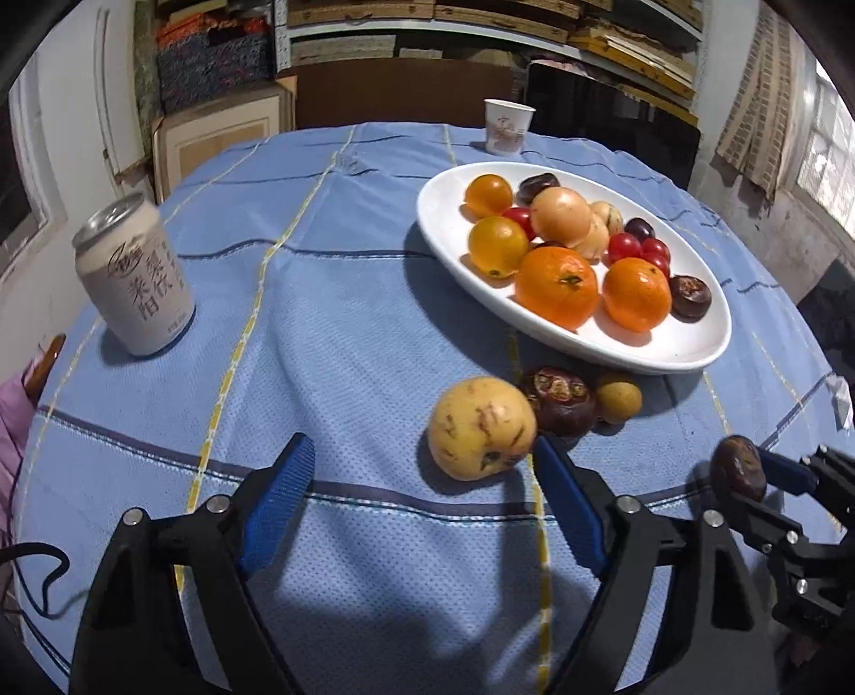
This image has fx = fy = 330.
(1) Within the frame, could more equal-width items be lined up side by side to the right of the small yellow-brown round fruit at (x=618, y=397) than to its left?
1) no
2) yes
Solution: 1
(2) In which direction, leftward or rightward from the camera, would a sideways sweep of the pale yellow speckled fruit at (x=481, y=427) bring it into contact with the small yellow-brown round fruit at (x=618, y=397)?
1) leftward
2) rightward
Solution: 2
